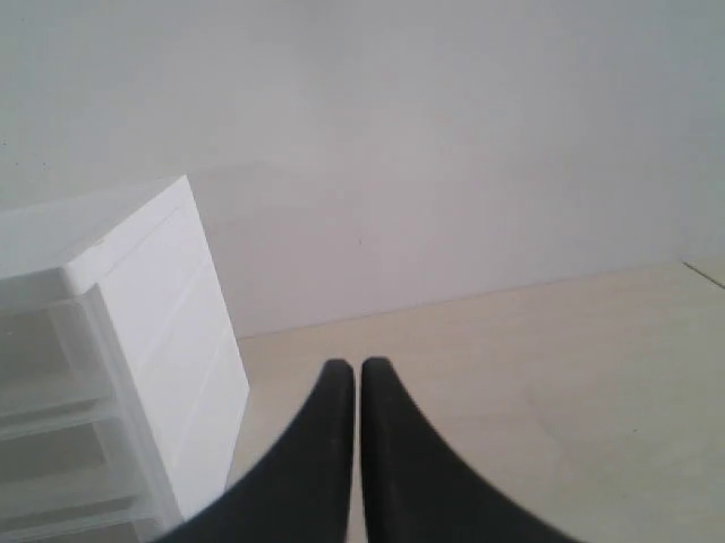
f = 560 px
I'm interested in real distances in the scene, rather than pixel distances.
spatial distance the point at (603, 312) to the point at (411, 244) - 22.7cm.
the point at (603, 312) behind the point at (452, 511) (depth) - 55.5cm.
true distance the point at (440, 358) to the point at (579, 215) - 25.2cm.
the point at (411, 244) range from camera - 68.1cm.
